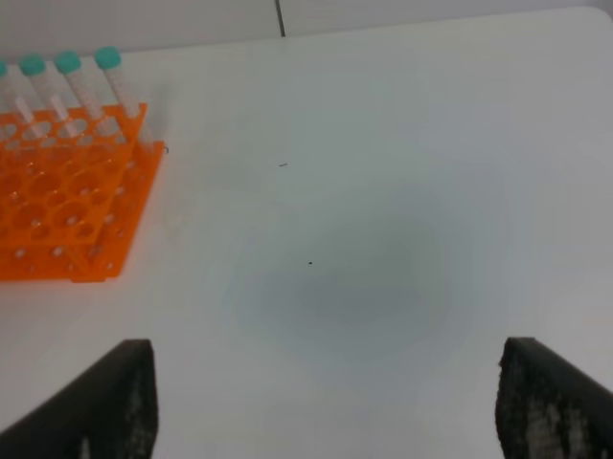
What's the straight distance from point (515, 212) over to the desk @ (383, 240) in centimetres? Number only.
11.0
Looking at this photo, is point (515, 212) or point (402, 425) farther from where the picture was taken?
point (515, 212)
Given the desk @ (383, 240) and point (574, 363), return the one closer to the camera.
point (574, 363)
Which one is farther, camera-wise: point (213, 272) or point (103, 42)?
point (103, 42)
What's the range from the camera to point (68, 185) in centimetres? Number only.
48.6
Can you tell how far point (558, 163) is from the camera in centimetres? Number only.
50.2
